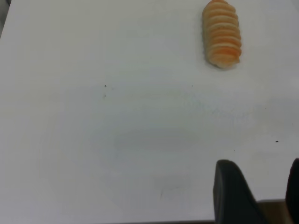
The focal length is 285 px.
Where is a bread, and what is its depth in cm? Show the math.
Pixel: (221, 33)
Edge pixels: (202, 36), (240, 32)
Size in pixels = sqrt((240 - 202)**2 + (36 - 32)**2) = 38 px
Real size ~ 6.7 cm
Distance from the camera = focal length * real size / size in pixels = 285 * 6.7 / 38 = 50.2 cm
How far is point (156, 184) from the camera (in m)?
0.43
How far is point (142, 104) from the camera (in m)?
0.49
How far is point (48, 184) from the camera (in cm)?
43.4
